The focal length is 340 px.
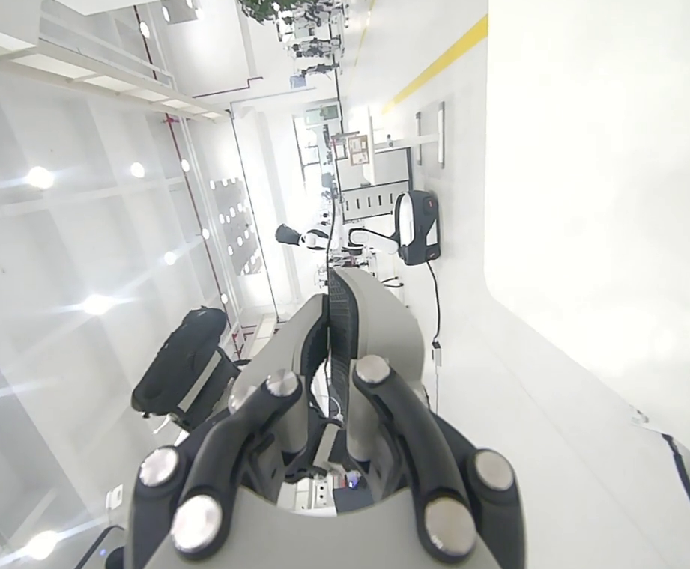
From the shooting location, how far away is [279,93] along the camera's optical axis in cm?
733.0

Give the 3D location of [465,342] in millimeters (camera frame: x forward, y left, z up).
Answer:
(2823, -993, -486)

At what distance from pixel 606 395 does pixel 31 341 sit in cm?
576.2

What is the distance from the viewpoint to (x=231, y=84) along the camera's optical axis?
7.158 m

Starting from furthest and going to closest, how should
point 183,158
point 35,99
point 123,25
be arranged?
point 183,158 → point 123,25 → point 35,99

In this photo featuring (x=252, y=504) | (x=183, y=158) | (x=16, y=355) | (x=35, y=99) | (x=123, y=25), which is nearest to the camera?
(x=252, y=504)

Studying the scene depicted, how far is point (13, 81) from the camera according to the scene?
4.338 meters

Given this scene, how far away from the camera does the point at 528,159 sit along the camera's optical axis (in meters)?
0.473

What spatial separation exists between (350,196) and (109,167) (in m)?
4.756

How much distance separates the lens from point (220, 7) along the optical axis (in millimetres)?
6430

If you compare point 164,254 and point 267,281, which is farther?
point 267,281

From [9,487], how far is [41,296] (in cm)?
240.8

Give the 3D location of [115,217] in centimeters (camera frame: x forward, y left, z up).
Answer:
(557.8, 398.7, 115.8)

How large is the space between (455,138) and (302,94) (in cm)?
608.5

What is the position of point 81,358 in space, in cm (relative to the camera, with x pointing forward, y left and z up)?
(464.5, 385.3, -107.8)

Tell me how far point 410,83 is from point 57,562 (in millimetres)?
7039

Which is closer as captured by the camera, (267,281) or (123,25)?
(123,25)

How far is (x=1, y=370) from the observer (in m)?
3.750

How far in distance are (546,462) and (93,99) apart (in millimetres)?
7705

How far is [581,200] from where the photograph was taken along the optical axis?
387 millimetres

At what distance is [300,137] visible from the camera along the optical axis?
299.90 inches

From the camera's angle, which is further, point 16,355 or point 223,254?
point 223,254

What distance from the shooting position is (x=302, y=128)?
7568mm
